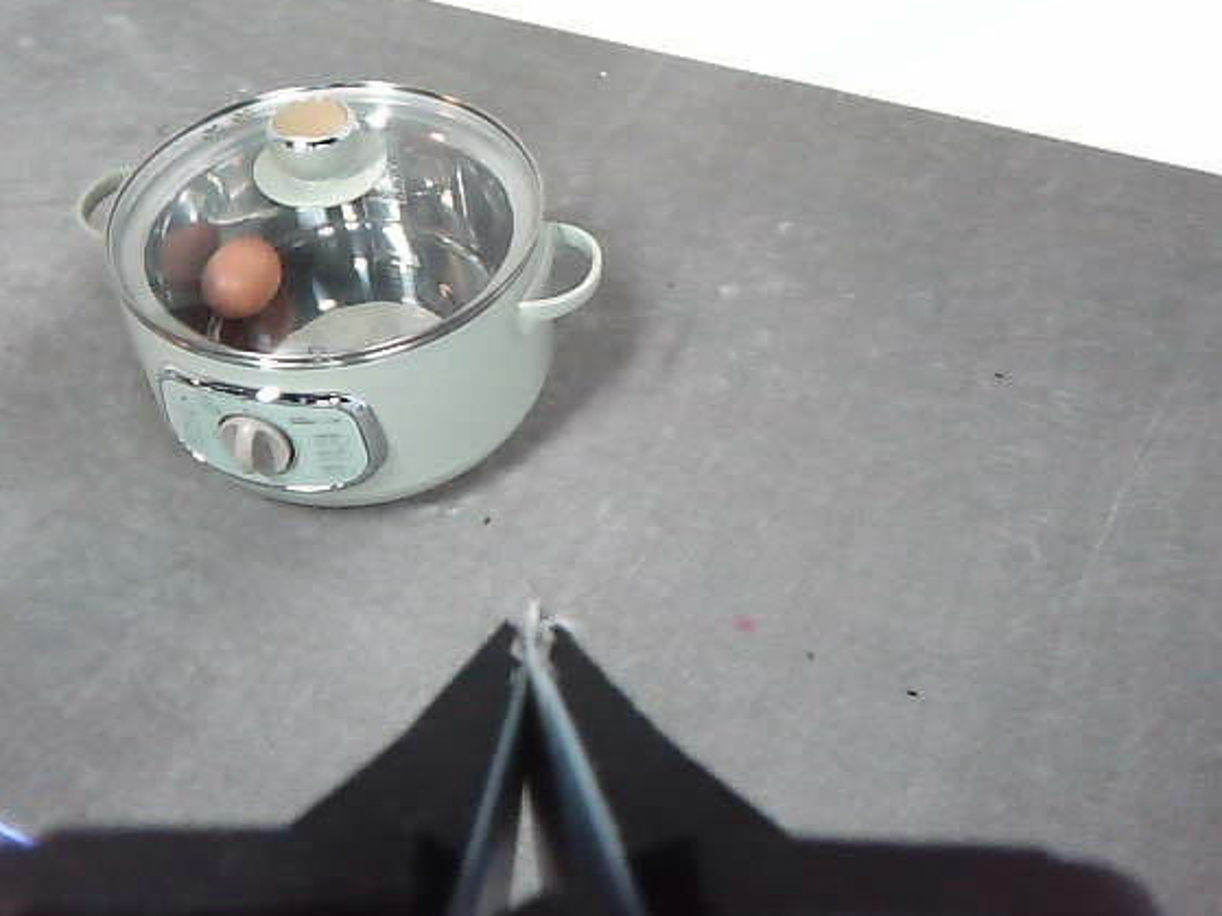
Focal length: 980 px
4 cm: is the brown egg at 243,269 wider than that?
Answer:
Yes
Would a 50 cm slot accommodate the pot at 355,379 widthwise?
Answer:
Yes
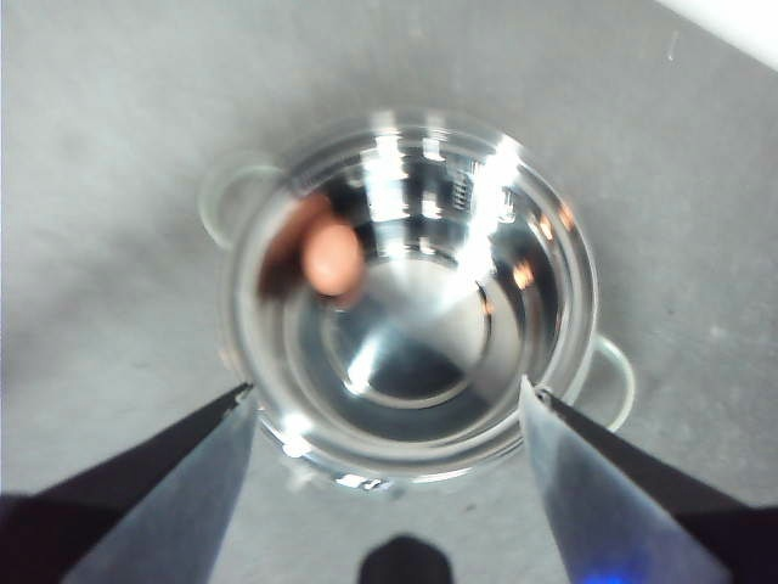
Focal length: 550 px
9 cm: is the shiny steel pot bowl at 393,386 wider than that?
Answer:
Yes
